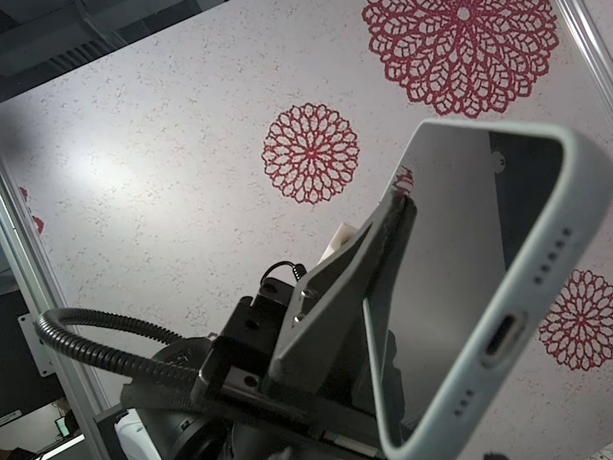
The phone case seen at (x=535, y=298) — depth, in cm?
6.3 centimeters

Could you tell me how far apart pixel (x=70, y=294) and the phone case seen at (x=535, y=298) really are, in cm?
80.2 centimeters

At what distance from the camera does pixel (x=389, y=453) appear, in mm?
84 millimeters

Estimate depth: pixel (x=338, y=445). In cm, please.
17.2 centimeters

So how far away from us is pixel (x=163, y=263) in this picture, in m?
0.736 meters

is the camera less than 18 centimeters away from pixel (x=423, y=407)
yep

